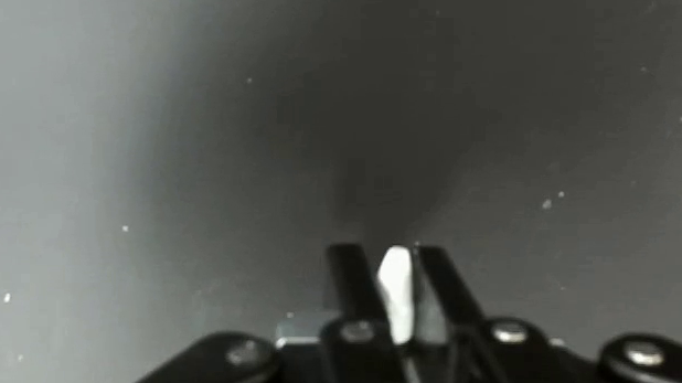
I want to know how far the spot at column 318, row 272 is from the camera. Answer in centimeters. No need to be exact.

20

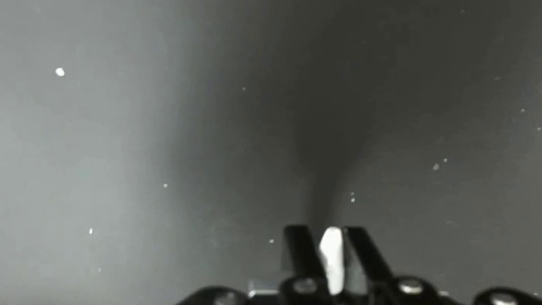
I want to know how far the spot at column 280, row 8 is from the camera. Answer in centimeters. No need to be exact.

20

